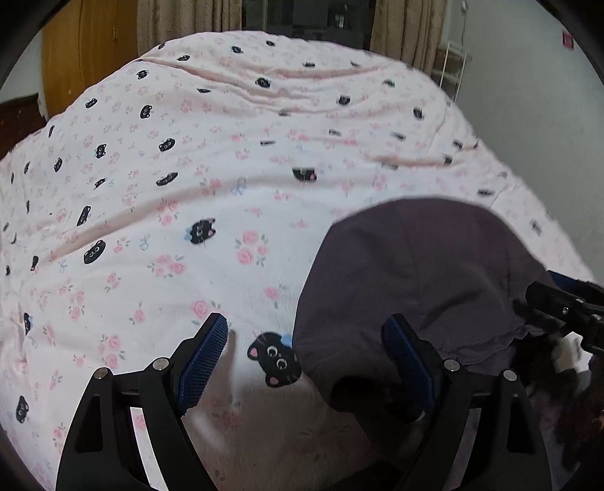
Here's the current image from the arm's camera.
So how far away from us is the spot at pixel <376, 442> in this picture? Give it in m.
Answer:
0.088 metres
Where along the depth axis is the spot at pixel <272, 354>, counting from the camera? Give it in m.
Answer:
0.122 metres
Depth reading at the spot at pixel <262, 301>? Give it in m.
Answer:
0.144 metres
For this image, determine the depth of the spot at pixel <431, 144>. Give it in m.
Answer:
0.377 metres
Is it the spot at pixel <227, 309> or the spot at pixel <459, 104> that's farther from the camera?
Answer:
The spot at pixel <459, 104>
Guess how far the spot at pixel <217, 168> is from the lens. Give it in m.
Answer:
0.262 metres
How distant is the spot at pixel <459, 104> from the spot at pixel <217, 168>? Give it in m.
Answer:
1.869 metres
